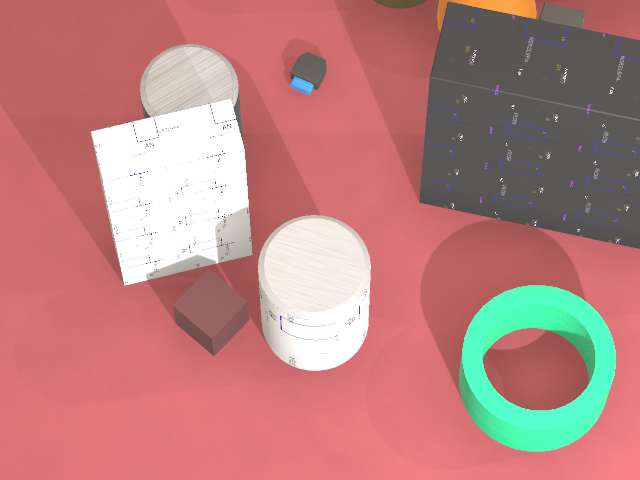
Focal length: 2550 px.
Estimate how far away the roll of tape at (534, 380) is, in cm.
173.1
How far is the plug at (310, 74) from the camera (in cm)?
189.2
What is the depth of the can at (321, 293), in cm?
166.1
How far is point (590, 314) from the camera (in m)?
1.72
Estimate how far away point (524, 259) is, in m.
1.79
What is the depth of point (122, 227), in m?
1.69
